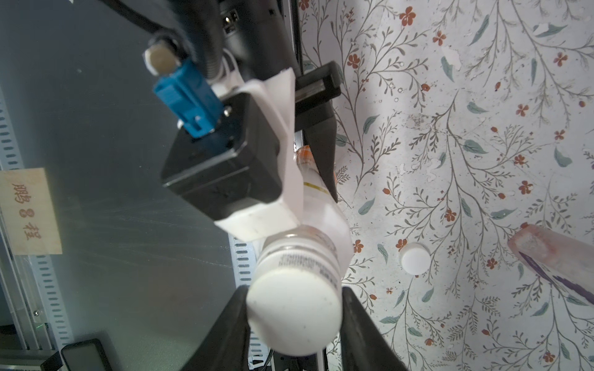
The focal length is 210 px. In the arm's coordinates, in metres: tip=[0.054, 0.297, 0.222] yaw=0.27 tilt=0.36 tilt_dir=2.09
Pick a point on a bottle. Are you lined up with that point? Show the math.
Bottle: at (294, 300)
Spot straight below the gripper: (309, 202)
Gap right in the picture ≈ 0.002 m
Gap up in the picture ≈ 0.013 m (measured parallel to the ground, though from here the point appears below the landing spot)
Picture right, in the arm's axes = (cos(yaw), sin(yaw)) = (cos(0.27), sin(0.27)) = (0.964, 0.267)
Picture up, in the arm's axes = (-sin(yaw), cos(yaw)) = (-0.267, 0.964)
Move = gap right * picture right + gap up * picture up = 0.002 * (0.964, 0.267) + 0.013 * (-0.267, 0.964) = (-0.002, 0.013) m
New position = tip + move = (0.054, 0.297) + (-0.002, 0.013) = (0.052, 0.310) m
Length of the move = sqrt((-0.002)^2 + 0.013^2) = 0.013 m
Lined up (within 0.02 m)? 0.013 < 0.02, so yes
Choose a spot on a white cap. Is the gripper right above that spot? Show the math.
White cap: at (415, 258)
Spot straight below the gripper: (309, 202)
Gap right in the picture ≈ 0.147 m
Gap up in the picture ≈ -0.068 m
Picture right, in the arm's axes = (cos(yaw), sin(yaw)) = (cos(0.27), sin(0.27)) = (0.964, 0.267)
Picture up, in the arm's axes = (-sin(yaw), cos(yaw)) = (-0.267, 0.964)
Move = gap right * picture right + gap up * picture up = 0.147 * (0.964, 0.267) + (-0.068) * (-0.267, 0.964) = (0.160, -0.026) m
New position = tip + move = (0.054, 0.297) + (0.160, -0.026) = (0.214, 0.271) m
Length of the move = sqrt(0.160^2 + (-0.026)^2) = 0.162 m
Lined up (within 0.02 m)? 0.162 >= 0.02, so no
